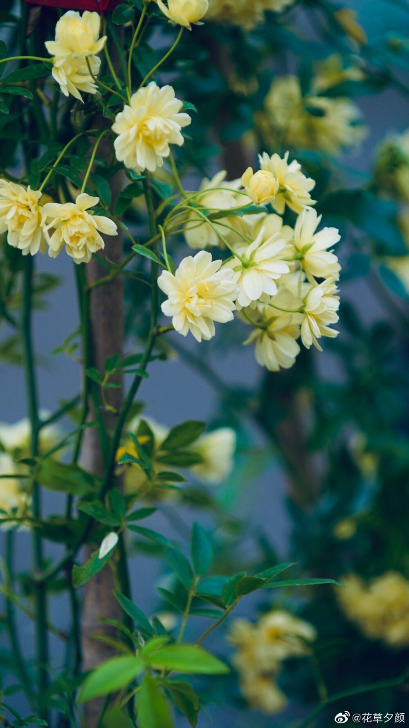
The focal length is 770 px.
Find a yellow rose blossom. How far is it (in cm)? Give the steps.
Pixel: (148, 127)
Edges: (129, 168), (169, 86)
Size in pixels = sqrt((169 - 129)^2 + (168 - 86)^2) = 91 px
True size ≈ 2.8 cm
Depth = focal length * true size / size in pixels = 770 * 2.8 / 91 = 23.7 cm
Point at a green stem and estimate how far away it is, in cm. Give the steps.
Pixel: (36, 488)
Edges: (29, 255), (43, 714)
Size in pixels = sqrt((43 - 29)^2 + (714 - 255)^2) = 459 px
True size ≈ 19.5 cm
Depth = focal length * true size / size in pixels = 770 * 19.5 / 459 = 32.7 cm
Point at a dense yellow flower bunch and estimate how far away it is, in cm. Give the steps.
Pixel: (268, 655)
Edges: (251, 706), (282, 611)
Size in pixels = sqrt((282 - 251)^2 + (706 - 611)^2) = 100 px
True size ≈ 5.8 cm
Depth = focal length * true size / size in pixels = 770 * 5.8 / 100 = 44.7 cm
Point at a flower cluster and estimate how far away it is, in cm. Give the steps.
Pixel: (257, 264)
Edges: (261, 155), (264, 365)
Size in pixels = sqrt((264 - 261)^2 + (365 - 155)^2) = 210 px
True size ≈ 7.0 cm
Depth = focal length * true size / size in pixels = 770 * 7.0 / 210 = 25.7 cm
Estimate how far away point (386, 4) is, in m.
0.40
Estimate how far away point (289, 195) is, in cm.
26.0
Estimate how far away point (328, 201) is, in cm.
38.1
